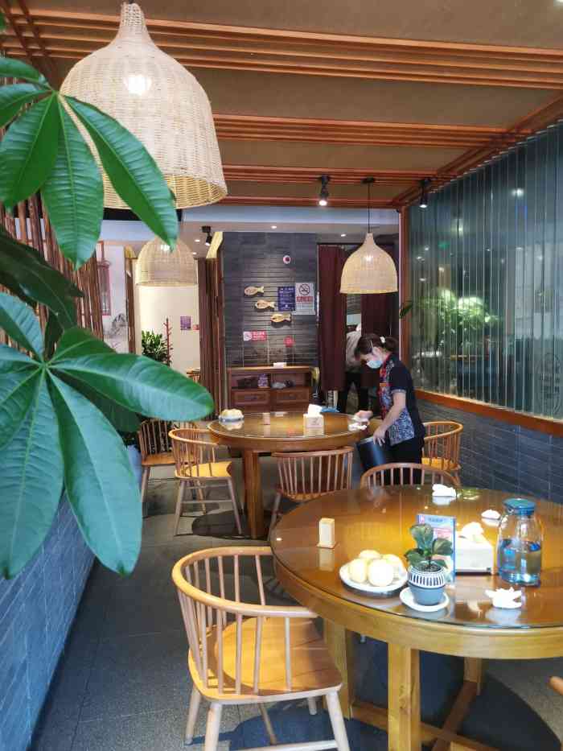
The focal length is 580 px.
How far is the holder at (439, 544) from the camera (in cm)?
160.6
